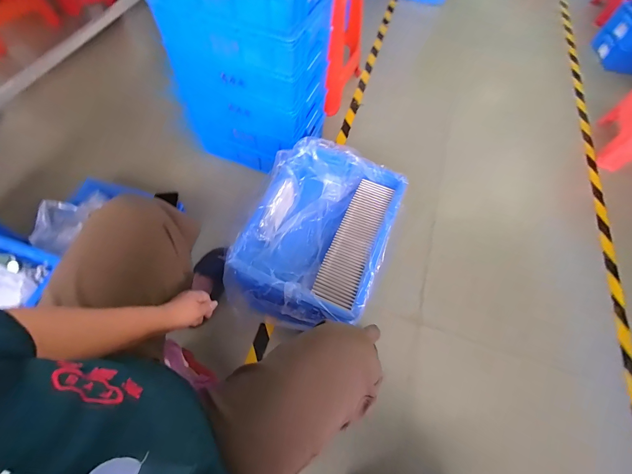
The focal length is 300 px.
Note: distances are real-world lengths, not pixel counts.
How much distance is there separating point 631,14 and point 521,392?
67.64 inches

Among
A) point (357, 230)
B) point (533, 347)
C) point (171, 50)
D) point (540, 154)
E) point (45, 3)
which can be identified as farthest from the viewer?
point (45, 3)

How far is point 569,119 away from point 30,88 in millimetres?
2207

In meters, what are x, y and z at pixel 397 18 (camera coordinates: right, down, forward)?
(0.447, -1.202, 1.662)

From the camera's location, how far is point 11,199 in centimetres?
110.0

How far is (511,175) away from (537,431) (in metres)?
1.041

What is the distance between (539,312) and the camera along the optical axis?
1.064m

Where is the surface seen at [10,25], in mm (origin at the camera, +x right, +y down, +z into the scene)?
(-1383, -959, 1367)

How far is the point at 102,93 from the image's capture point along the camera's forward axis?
4.540 feet

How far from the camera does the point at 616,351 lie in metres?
0.898

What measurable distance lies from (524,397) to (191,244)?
48.00 inches

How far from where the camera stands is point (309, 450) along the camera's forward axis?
15.77 inches

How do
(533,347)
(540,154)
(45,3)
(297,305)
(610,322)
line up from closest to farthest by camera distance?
(297,305), (610,322), (533,347), (540,154), (45,3)

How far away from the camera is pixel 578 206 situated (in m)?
1.107

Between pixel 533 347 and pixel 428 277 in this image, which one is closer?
pixel 533 347

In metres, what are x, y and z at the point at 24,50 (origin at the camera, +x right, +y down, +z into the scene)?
(-1.414, -0.906, 1.465)

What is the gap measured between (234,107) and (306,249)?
0.521m

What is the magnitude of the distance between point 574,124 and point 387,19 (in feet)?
3.578

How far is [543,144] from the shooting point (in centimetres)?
132.0

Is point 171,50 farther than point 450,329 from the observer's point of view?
No

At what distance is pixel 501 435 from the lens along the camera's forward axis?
1.081 m

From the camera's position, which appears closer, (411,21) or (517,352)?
(517,352)

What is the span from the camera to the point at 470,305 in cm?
127.3
